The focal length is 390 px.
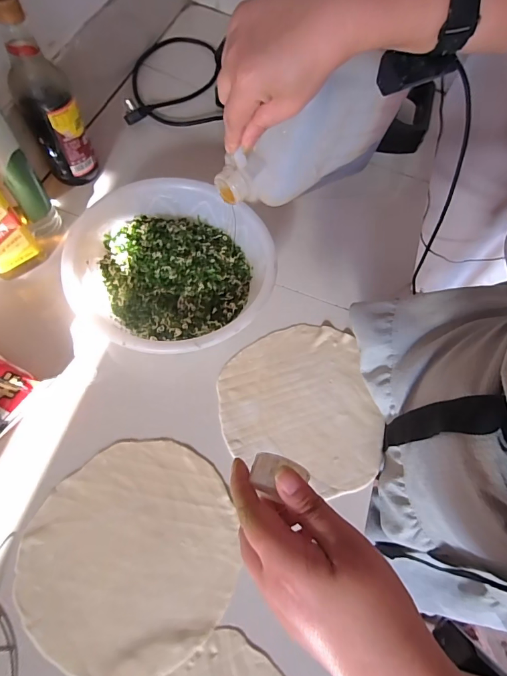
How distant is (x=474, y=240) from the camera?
44.60 inches

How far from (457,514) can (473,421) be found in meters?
0.106

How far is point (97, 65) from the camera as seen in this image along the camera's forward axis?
652mm

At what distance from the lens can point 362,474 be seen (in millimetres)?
480

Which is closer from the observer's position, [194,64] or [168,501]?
[168,501]

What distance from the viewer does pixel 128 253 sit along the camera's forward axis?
0.510 m

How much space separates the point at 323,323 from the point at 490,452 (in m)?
0.302

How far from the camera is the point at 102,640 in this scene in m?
0.403

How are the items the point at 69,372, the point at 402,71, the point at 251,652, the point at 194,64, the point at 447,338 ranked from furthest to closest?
the point at 194,64
the point at 69,372
the point at 251,652
the point at 447,338
the point at 402,71

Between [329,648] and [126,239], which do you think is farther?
[126,239]

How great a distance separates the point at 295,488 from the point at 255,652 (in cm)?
29.3

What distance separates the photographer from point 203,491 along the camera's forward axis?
0.461 metres

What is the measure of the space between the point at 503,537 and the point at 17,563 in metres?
0.449

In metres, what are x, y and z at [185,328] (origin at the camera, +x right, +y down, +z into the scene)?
(-0.083, -0.013, 0.498)

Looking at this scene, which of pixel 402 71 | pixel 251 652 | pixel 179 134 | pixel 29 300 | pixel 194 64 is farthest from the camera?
pixel 194 64

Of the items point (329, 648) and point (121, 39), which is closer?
point (329, 648)

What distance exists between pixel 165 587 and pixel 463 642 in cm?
28.8

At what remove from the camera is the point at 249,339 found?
0.535 meters

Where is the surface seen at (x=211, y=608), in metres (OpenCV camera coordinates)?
(-0.041, 0.279, 0.422)

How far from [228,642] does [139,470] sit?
0.196m

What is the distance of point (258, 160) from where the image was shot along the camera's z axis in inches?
14.66

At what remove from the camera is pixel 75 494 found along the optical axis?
447 mm

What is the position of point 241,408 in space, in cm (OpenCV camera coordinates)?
(-1.2, 8.8, 49.6)
